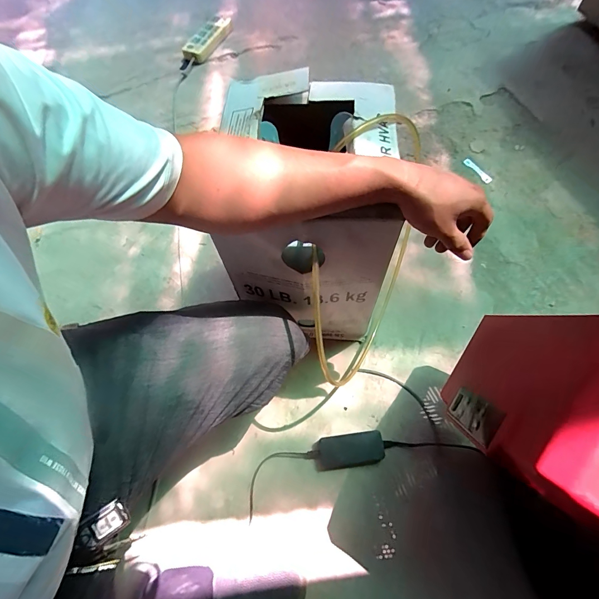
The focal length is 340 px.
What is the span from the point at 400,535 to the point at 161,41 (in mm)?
1652

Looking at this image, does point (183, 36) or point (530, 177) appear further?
point (183, 36)

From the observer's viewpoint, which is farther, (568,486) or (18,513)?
(568,486)

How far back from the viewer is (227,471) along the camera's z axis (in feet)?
2.19

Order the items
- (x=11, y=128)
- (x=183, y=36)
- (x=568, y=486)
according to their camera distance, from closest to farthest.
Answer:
(x=11, y=128) → (x=568, y=486) → (x=183, y=36)

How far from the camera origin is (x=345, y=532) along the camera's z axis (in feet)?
2.05

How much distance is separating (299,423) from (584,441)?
1.626 feet

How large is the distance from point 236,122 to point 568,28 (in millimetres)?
1297

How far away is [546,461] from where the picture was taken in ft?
0.96

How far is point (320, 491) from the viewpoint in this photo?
65.2 centimetres

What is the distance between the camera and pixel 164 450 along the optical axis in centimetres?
42.8

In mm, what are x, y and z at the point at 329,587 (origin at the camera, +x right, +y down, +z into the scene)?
(53, 499, 593)

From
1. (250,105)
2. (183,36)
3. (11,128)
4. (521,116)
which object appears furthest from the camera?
(183,36)

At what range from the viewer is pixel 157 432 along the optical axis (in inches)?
16.76

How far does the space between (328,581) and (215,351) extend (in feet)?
1.54

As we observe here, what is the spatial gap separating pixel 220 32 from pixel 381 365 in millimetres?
1239

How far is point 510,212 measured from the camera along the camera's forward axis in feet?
2.88

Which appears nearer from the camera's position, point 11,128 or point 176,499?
point 11,128

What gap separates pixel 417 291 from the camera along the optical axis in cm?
80.0

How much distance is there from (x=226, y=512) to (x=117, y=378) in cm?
38.4

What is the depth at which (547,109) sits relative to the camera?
966 millimetres

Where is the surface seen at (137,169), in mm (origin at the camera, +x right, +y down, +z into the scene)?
(-132, -106, 279)

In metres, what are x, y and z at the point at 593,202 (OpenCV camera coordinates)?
(0.754, -0.249, 0.876)
